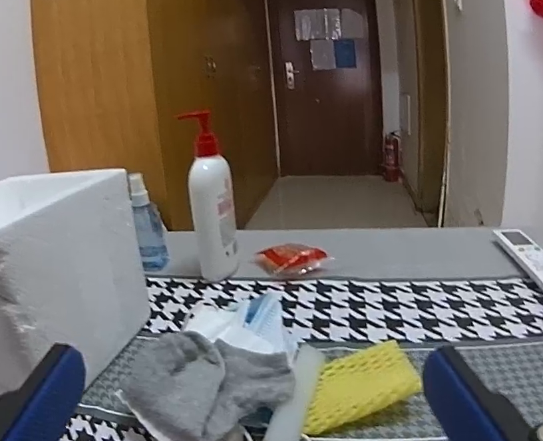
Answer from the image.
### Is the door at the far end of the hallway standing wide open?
No, the door is closed.

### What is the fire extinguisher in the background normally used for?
Putting out fires

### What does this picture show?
A table with a houndstooth-patterned covering holds a white foam box, a pump bottle, a spray bottle, a red packet and a pile of items including grey fabric and yellow foam netting, with a hallway and a brown door behind.

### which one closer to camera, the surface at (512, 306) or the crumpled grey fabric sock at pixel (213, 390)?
the crumpled grey fabric sock at pixel (213, 390)

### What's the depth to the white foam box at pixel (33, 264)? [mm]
252 millimeters

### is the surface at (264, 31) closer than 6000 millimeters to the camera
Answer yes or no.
yes

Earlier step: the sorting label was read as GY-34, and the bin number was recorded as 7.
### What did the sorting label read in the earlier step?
GY-34

